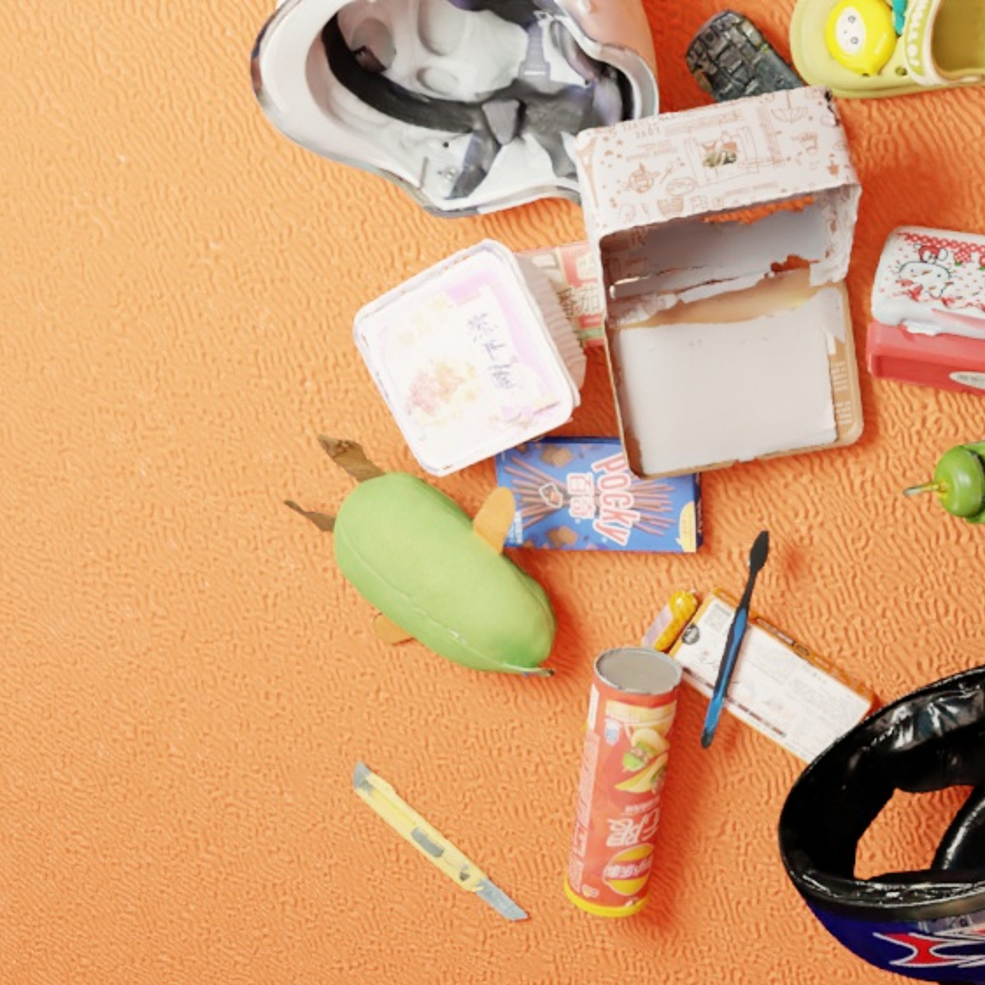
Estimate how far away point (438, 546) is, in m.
1.197
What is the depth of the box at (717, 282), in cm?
110.7
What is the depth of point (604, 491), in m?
1.218
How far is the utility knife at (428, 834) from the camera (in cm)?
137.5
